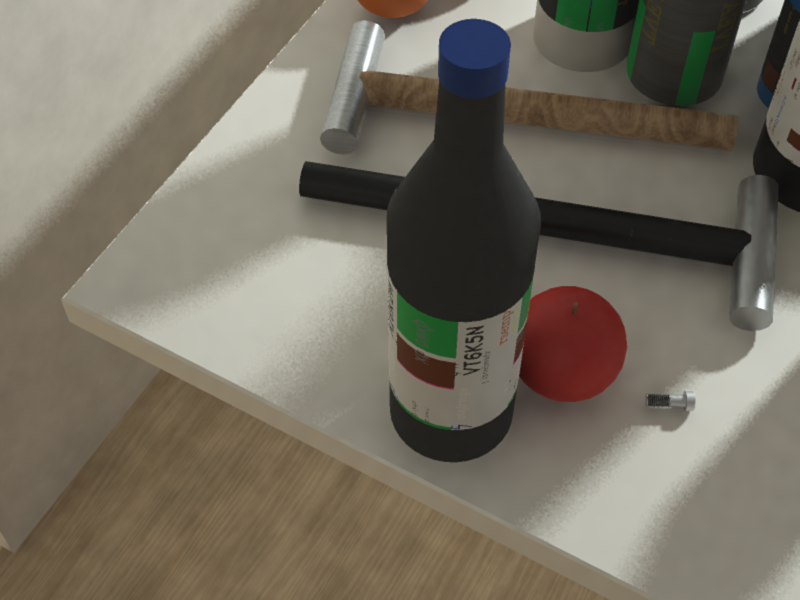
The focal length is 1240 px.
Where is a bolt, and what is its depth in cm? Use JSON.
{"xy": [672, 400], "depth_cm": 75.2}
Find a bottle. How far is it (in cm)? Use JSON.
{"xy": [461, 261], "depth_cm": 58.1}
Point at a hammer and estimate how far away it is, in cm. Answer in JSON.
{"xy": [520, 105], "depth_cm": 87.5}
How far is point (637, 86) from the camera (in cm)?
90.5
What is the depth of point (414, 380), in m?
0.677
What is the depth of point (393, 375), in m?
0.703
